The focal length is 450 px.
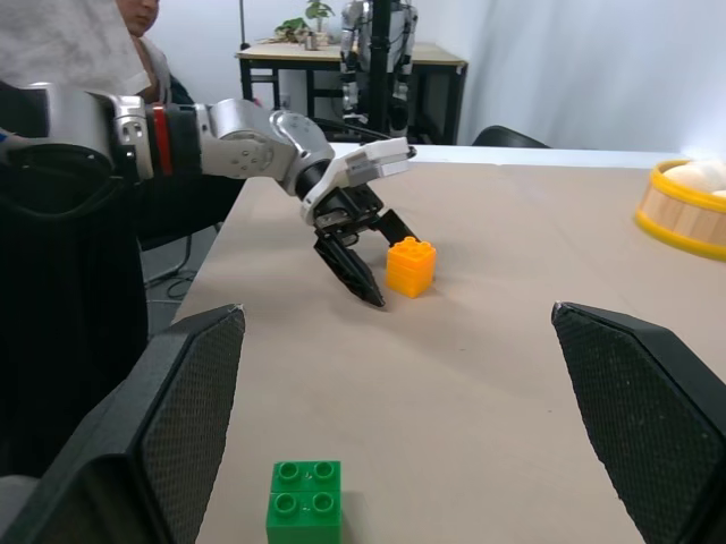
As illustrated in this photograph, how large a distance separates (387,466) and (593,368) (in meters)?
0.18

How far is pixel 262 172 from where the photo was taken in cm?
40.0

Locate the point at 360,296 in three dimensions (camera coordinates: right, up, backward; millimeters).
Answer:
(3, -22, -371)

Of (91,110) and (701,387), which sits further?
(91,110)

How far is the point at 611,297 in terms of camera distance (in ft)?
1.33

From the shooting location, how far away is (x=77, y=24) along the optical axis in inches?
28.41

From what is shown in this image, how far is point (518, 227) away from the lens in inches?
20.73

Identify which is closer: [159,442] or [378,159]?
[159,442]

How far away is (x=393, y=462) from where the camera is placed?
240 millimetres

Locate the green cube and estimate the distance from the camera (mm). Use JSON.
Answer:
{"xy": [304, 501], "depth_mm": 185}

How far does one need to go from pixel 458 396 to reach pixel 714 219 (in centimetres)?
38.4

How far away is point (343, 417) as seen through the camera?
0.872ft

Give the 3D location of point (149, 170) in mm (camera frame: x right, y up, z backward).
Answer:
(-165, 79, -356)

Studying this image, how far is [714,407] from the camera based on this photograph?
2.41 inches

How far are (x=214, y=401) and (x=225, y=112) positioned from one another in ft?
1.10

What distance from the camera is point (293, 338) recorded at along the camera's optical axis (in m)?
0.33

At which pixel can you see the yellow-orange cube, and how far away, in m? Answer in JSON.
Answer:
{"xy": [411, 265], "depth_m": 0.368}

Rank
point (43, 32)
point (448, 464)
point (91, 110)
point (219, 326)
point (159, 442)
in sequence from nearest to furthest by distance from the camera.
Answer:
1. point (159, 442)
2. point (219, 326)
3. point (448, 464)
4. point (91, 110)
5. point (43, 32)

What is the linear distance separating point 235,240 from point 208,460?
0.39 meters
